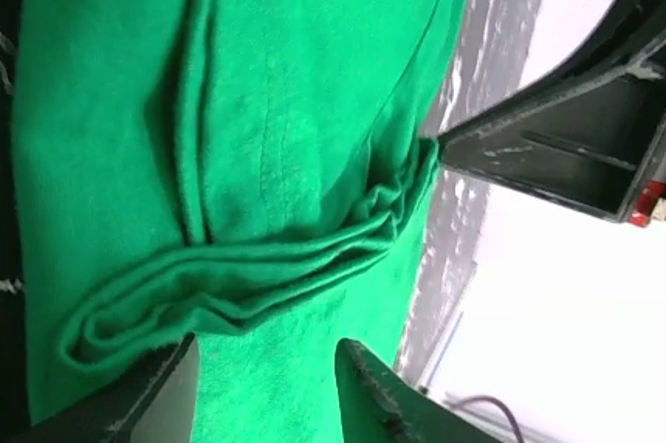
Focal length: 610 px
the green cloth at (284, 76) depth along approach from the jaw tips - 1.5 in
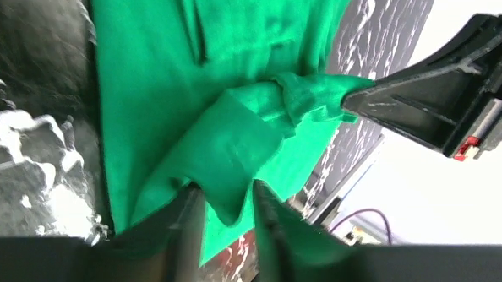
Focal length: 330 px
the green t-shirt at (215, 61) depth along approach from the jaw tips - 2.5 in
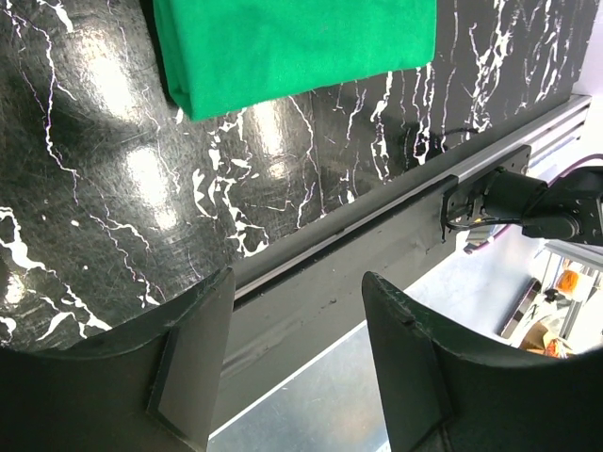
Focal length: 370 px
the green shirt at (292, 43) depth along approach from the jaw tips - 5.8 in
